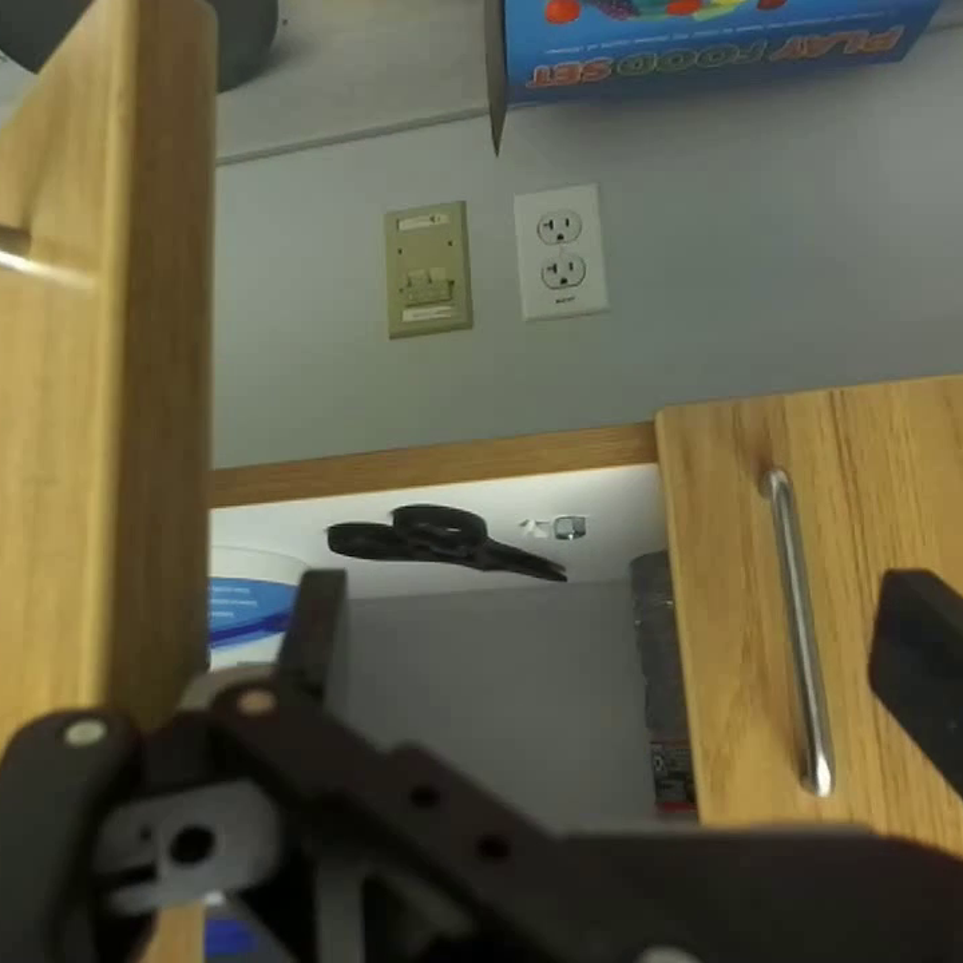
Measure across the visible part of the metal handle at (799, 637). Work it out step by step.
Physical size ≈ 11.1 cm
Edge pixels: (776, 468), (822, 796)
Size in the image = √((822 - 776)² + (796 - 468)²) = 331 px
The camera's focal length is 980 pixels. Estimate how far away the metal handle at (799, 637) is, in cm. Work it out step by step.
Distance = focal length × physical size / size in the image = 980 × 11.1 / 331 = 32.9 cm
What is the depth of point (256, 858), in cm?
11.4
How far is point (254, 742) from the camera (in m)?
0.108
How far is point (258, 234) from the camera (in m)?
0.867
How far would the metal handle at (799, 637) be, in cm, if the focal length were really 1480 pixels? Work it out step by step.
Distance = focal length × physical size / size in the image = 1480 × 11.1 / 331 = 49.6 cm
